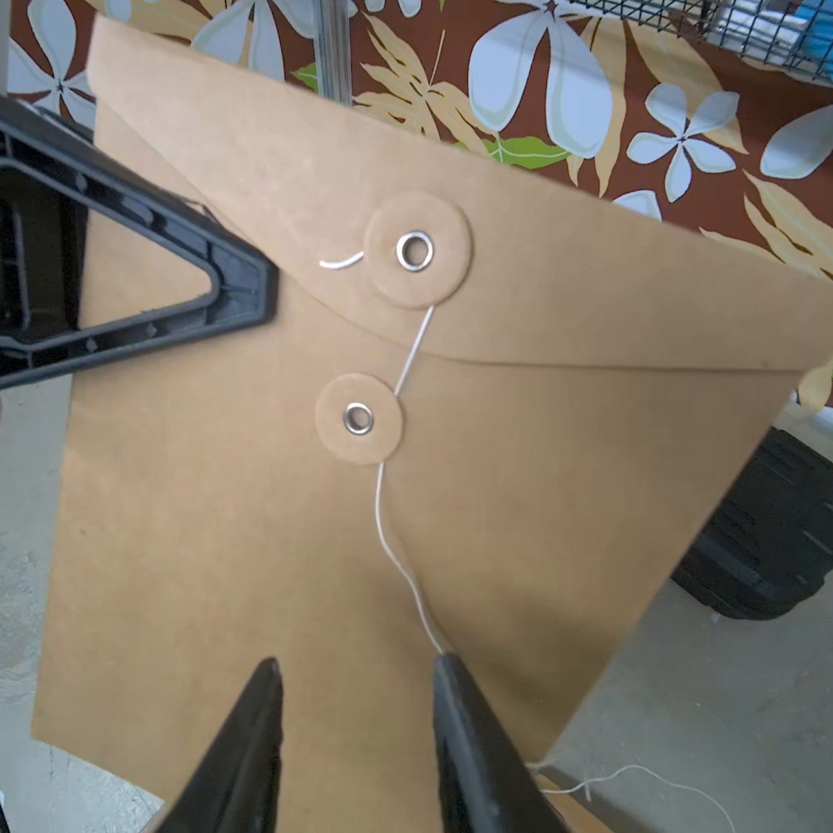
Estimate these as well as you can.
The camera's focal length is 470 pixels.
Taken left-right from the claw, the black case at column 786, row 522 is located 31.8 centimetres right.
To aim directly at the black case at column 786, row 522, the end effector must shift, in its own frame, down.
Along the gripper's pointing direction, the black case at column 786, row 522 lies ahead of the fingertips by 21.7 centimetres.
